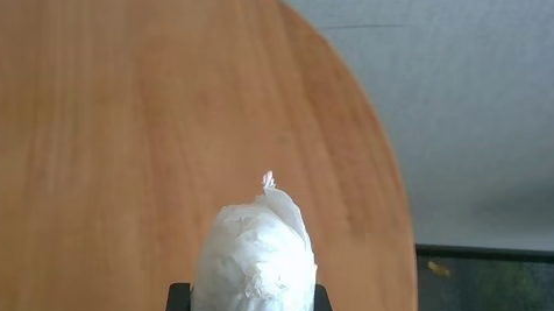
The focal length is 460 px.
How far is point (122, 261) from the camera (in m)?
0.268
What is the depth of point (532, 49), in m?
0.488
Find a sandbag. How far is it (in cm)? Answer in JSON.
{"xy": [254, 275], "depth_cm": 12.9}
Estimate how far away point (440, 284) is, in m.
0.983
